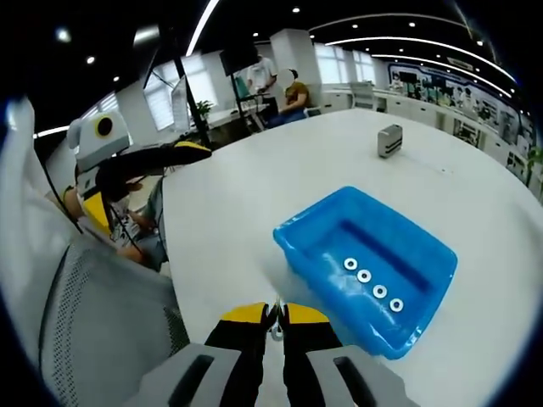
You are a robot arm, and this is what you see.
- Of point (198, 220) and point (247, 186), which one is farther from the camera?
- point (247, 186)
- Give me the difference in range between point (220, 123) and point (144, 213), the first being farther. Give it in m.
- about 1.005m
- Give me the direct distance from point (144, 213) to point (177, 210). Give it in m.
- about 0.615m
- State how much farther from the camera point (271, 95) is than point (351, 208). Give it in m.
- about 1.750m
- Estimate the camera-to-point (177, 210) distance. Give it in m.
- about 0.366m
